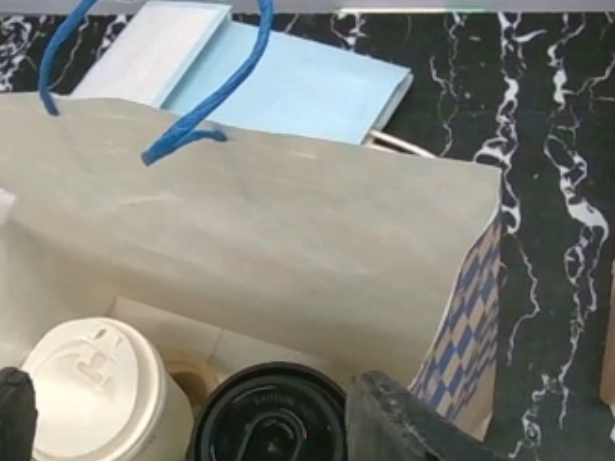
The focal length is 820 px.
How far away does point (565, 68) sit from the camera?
621 millimetres

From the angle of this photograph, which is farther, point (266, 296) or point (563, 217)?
point (563, 217)

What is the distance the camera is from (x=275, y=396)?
1.307 ft

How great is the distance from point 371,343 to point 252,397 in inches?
2.82

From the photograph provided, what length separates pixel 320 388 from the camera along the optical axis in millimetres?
404

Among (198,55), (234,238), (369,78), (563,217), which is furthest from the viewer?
(198,55)

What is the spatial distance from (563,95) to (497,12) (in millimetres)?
94

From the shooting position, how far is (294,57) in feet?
2.168

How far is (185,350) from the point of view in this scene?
21.82 inches

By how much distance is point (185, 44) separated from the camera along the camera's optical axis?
0.676 metres

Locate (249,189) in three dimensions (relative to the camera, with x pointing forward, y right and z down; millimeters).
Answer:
(331, -24, -16)

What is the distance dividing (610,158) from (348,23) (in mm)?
236

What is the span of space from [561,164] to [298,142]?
342mm

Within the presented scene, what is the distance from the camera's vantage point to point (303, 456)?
38.5cm

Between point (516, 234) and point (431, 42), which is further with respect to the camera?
point (431, 42)

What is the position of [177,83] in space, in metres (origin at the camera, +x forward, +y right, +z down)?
(0.655, -0.105, -0.117)

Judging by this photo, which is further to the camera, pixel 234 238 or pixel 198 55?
pixel 198 55

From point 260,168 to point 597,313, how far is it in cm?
30.0

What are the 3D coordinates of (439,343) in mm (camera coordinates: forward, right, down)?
(249, 39, 34)

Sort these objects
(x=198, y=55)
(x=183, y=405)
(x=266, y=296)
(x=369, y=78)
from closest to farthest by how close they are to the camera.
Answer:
(x=266, y=296), (x=183, y=405), (x=369, y=78), (x=198, y=55)

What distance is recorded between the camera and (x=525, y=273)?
1.794 ft

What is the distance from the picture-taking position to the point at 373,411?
0.123m

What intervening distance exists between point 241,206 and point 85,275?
0.565ft
